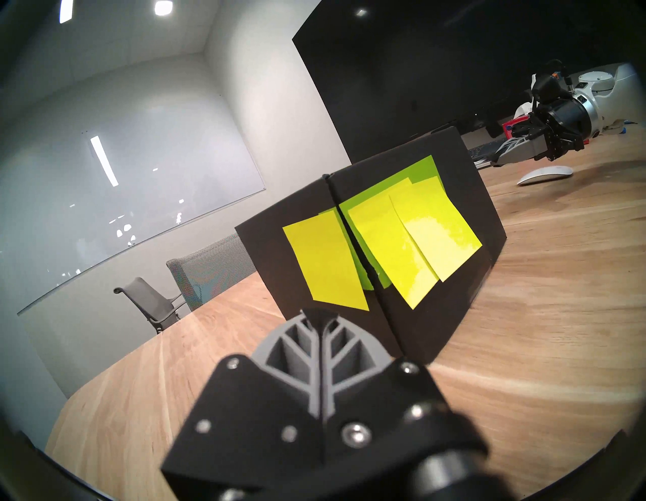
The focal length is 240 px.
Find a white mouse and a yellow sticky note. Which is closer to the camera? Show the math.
White mouse: at (548, 173), depth ≈ 38.5 cm
Yellow sticky note: at (317, 239), depth ≈ 19.0 cm
Comparison: 19.0 < 38.5
Closer: yellow sticky note
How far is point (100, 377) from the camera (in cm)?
48.8
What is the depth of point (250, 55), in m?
1.934
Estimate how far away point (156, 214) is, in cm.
214.9
